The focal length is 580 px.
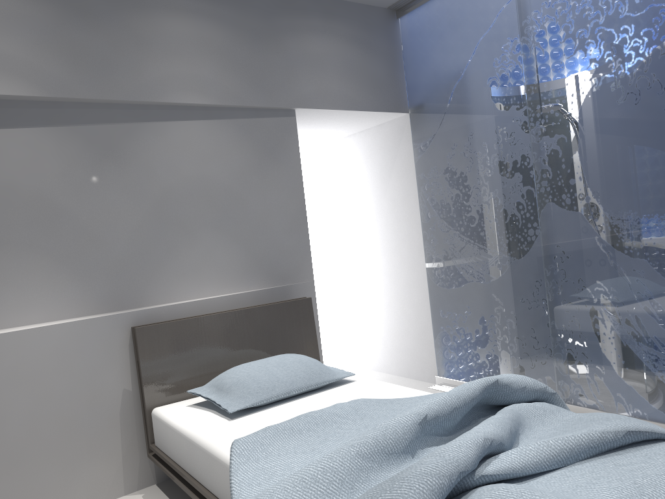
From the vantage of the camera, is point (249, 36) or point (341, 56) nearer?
point (249, 36)

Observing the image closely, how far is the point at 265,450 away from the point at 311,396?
31.5 inches

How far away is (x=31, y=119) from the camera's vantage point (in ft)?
9.34

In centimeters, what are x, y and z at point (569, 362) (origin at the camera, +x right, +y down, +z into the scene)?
(133, 64, 324)

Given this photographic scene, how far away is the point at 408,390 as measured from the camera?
265 centimetres

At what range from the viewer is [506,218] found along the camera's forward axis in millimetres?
3535

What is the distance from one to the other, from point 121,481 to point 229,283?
3.84ft

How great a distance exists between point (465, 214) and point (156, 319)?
2.06m

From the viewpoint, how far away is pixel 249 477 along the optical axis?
178cm

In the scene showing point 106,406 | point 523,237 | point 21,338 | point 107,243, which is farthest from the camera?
point 523,237

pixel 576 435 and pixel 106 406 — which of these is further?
pixel 106 406

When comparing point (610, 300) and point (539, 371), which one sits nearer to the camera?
point (610, 300)

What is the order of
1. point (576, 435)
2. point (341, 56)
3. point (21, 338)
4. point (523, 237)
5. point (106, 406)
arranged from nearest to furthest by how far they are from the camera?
1. point (576, 435)
2. point (21, 338)
3. point (106, 406)
4. point (523, 237)
5. point (341, 56)

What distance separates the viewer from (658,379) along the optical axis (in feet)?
9.29

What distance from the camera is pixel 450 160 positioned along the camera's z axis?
12.7 ft

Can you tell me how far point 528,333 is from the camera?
3486 mm

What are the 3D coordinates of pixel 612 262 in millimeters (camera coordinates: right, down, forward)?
(1441, 65, 2969)

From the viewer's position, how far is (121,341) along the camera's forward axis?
2894 mm

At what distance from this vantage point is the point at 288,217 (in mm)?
3613

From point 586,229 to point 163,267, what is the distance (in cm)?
230

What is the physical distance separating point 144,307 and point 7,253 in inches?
27.6

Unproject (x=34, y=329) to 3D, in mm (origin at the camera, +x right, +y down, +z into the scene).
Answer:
(-1368, 369, 2646)

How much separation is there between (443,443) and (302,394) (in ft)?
3.45
